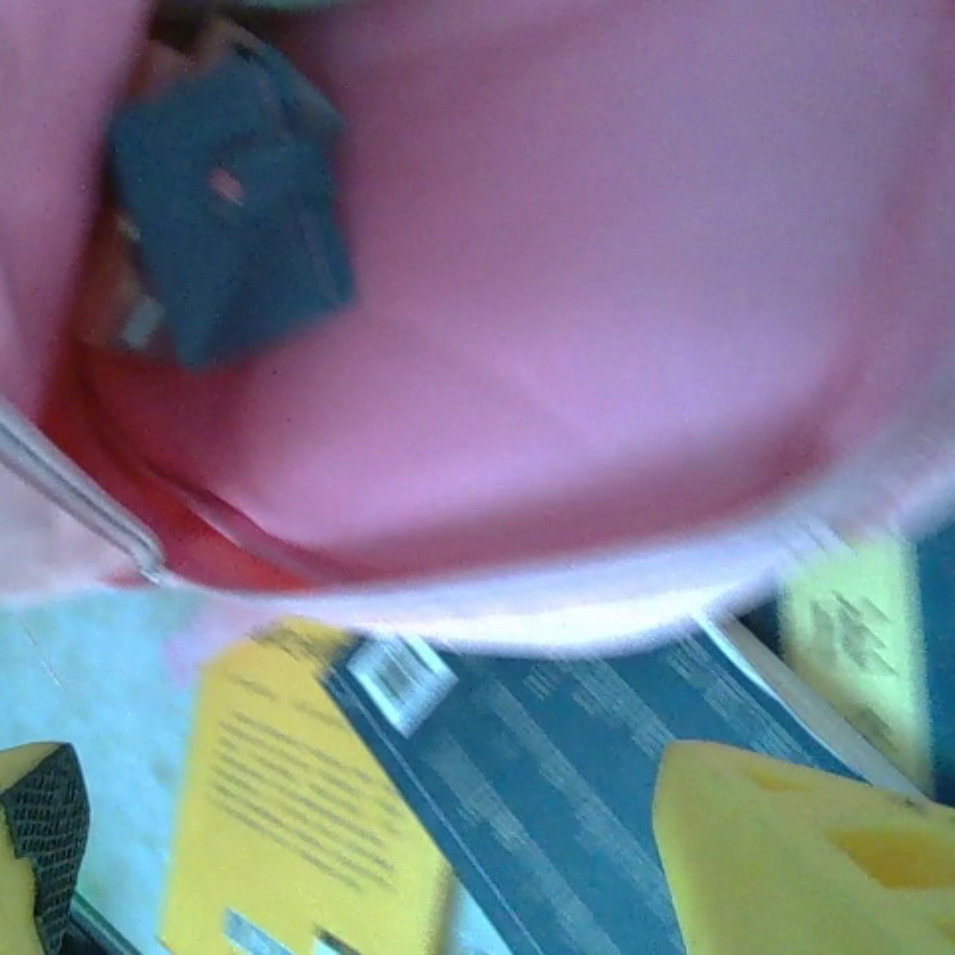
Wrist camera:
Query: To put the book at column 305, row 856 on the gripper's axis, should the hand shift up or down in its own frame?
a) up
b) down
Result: b) down
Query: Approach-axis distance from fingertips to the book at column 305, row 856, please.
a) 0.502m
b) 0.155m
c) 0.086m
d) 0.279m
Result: b) 0.155m
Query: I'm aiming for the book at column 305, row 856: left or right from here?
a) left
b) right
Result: a) left
